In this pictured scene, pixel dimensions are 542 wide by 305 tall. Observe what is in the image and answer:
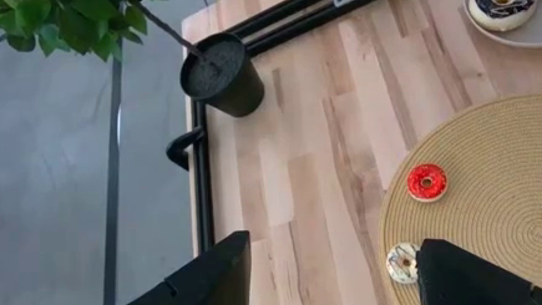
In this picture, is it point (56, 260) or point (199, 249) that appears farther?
point (56, 260)

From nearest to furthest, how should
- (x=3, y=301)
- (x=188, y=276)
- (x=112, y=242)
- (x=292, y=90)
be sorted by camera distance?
(x=188, y=276) < (x=292, y=90) < (x=112, y=242) < (x=3, y=301)

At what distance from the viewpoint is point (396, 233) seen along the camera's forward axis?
49.8 cm

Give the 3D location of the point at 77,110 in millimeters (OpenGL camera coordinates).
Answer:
(-1169, 253, -2562)

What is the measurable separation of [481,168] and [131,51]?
7.930 feet

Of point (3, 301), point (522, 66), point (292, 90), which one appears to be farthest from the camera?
point (3, 301)

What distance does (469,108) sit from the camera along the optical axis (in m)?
0.517

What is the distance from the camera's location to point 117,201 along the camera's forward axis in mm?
2063

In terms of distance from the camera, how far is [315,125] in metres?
0.629

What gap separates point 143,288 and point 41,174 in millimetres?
1159

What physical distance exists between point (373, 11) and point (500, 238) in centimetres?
40.9

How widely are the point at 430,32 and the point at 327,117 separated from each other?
0.198m

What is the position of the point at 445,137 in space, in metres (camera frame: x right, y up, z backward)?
(0.230, 0.020, -0.518)

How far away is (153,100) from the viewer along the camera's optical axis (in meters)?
2.252

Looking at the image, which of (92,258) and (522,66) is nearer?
(522,66)

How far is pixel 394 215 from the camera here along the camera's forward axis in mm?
508

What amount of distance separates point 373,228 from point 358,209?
0.034 m

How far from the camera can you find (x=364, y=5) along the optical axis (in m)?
0.678

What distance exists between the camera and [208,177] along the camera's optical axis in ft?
2.260

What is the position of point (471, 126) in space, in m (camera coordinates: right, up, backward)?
(0.260, 0.034, -0.507)

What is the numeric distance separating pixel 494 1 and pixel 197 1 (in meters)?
2.139

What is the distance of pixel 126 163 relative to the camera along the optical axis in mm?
2148

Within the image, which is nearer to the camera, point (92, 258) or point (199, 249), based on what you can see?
point (199, 249)
